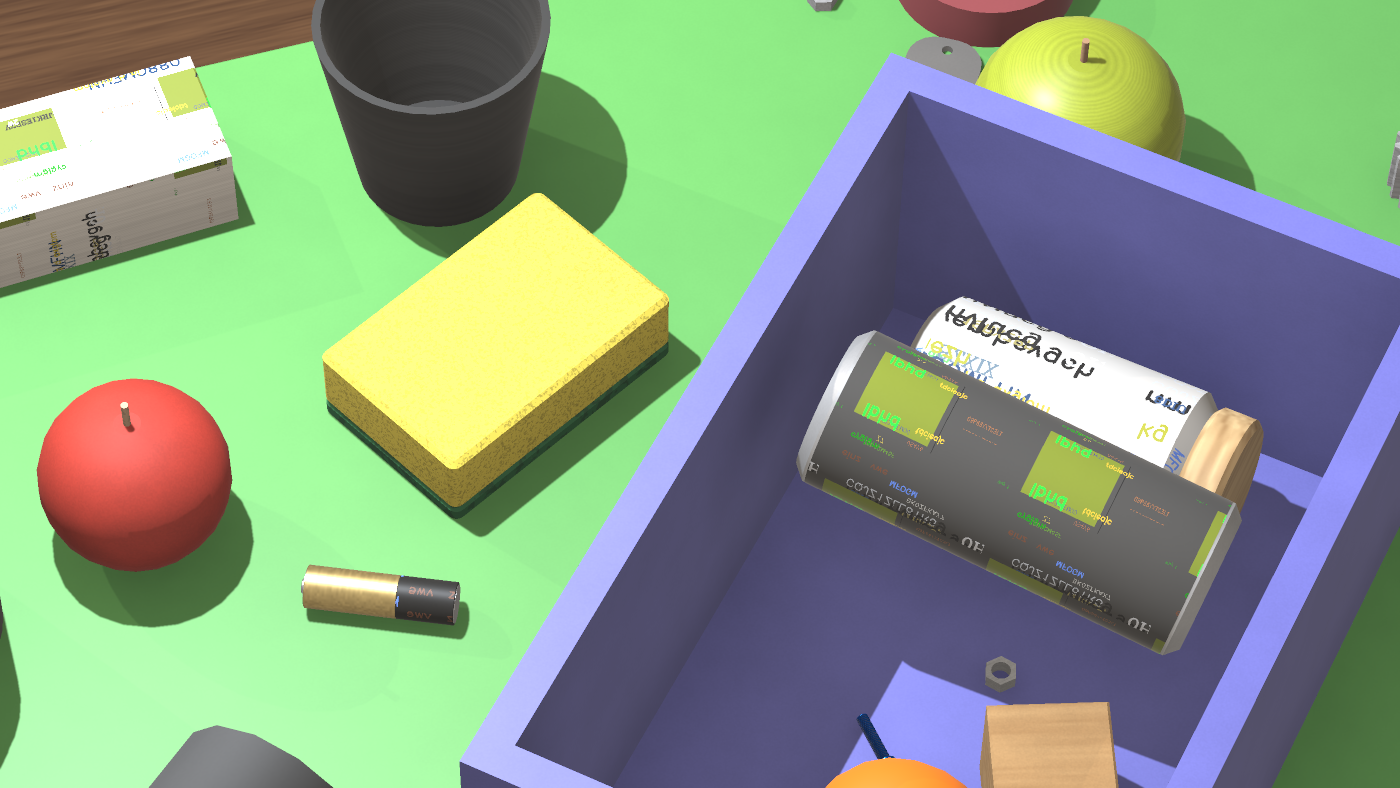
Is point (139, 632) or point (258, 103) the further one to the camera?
point (258, 103)

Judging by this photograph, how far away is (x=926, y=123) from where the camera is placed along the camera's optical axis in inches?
60.77

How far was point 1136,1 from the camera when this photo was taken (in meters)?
1.715

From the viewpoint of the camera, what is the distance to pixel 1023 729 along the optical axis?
1.486 m

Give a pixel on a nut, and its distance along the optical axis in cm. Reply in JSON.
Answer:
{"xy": [1001, 666], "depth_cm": 154.2}

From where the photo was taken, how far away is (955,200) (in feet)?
5.143

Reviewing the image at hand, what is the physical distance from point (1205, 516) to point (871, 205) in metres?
0.159

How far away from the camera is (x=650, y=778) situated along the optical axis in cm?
151.9

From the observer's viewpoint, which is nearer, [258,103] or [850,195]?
[850,195]

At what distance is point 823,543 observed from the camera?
5.159 feet

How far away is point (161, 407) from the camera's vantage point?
1.536 metres

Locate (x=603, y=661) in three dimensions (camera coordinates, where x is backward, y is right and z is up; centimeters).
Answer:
(-144.7, -2.9, -8.1)

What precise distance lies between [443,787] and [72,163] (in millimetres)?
263

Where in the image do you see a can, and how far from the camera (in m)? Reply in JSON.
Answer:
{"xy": [1017, 491], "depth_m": 1.473}

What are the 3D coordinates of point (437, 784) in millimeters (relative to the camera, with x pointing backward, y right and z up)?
(-1520, -84, -125)

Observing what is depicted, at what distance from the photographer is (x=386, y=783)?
1520 millimetres

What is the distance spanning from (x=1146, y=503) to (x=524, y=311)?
0.780 feet

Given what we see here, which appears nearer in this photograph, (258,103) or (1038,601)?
(1038,601)

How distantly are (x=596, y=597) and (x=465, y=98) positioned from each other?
310 mm
